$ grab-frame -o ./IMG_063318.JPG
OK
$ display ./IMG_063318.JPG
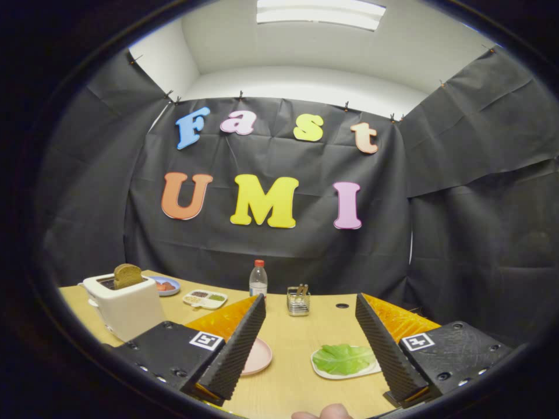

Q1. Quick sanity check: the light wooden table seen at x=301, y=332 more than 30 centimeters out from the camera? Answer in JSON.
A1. {"estimate": true}

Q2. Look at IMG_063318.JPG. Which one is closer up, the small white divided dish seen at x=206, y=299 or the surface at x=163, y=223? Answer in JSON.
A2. {"estimate": "small white divided dish seen at x=206, y=299"}

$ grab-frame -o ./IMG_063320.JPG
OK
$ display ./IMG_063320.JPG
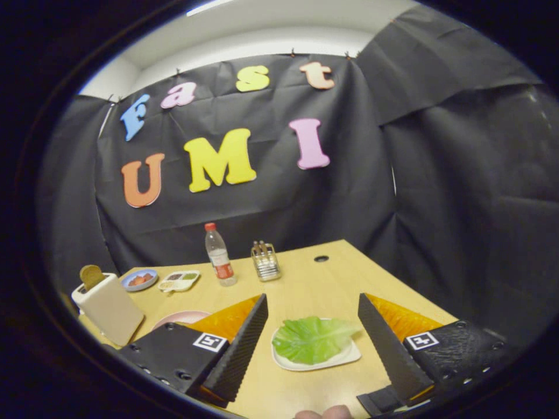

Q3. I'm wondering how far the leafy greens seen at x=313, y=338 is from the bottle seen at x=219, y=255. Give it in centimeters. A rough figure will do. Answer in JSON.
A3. {"estimate_cm": 39}

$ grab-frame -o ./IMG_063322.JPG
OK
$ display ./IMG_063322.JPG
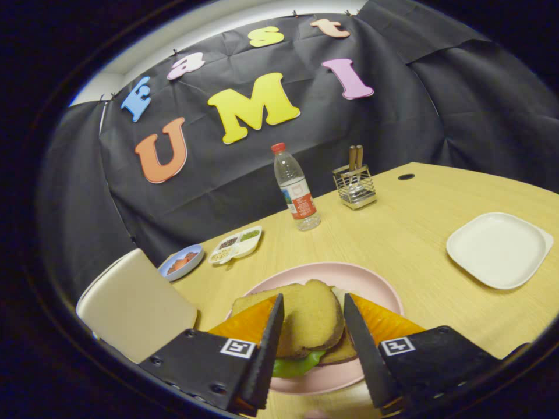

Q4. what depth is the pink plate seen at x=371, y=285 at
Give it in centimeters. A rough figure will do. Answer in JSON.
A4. {"estimate_cm": 17}

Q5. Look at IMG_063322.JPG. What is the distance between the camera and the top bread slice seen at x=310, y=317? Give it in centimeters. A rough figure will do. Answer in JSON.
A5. {"estimate_cm": 12}

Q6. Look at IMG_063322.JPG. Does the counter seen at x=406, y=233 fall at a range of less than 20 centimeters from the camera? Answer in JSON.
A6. {"estimate": false}

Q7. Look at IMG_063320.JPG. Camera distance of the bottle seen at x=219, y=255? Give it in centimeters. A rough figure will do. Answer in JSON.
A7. {"estimate_cm": 53}

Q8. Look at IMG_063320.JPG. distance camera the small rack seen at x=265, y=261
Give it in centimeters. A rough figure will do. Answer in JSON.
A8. {"estimate_cm": 55}

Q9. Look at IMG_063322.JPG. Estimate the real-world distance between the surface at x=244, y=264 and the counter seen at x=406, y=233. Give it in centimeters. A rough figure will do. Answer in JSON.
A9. {"estimate_cm": 34}

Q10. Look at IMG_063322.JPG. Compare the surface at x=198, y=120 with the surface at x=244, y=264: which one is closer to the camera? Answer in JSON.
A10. {"estimate": "surface at x=244, y=264"}

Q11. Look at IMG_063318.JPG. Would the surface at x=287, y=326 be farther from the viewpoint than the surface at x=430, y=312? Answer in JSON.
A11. {"estimate": false}

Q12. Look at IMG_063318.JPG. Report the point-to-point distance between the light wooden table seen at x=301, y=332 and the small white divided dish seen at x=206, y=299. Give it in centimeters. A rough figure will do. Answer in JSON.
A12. {"estimate_cm": 38}

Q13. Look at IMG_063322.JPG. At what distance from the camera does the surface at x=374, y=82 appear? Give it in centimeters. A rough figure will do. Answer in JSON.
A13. {"estimate_cm": 61}

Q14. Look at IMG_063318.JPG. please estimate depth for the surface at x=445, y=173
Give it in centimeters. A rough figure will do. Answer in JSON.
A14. {"estimate_cm": 66}

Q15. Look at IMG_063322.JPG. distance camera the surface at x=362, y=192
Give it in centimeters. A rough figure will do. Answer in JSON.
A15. {"estimate_cm": 40}

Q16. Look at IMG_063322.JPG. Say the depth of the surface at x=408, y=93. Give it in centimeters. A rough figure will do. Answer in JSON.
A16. {"estimate_cm": 59}

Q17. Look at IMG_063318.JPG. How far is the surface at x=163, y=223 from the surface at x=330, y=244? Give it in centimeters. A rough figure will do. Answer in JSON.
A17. {"estimate_cm": 96}

